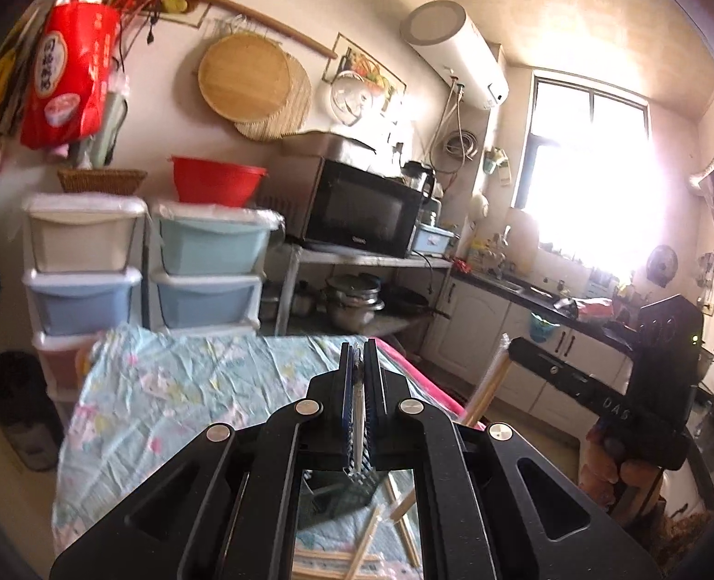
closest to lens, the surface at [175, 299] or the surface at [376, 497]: The surface at [376, 497]
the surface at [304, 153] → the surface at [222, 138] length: 309 millimeters
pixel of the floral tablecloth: [178, 388]
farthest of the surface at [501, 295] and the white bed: No white bed in view
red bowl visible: Yes
